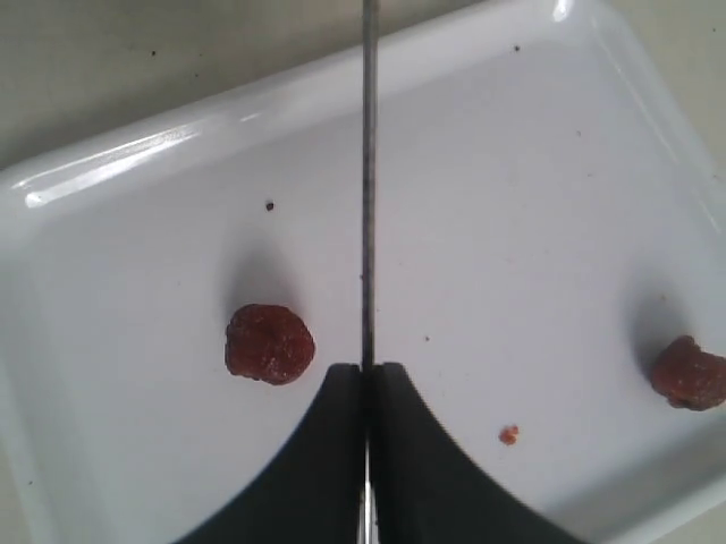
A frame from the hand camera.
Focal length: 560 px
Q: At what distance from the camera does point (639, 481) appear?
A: 18.2 cm.
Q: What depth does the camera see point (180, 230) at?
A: 19.2 cm.
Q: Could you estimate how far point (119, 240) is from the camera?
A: 19.0 cm.
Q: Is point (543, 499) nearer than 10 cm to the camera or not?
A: No.
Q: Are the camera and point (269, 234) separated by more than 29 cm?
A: No.
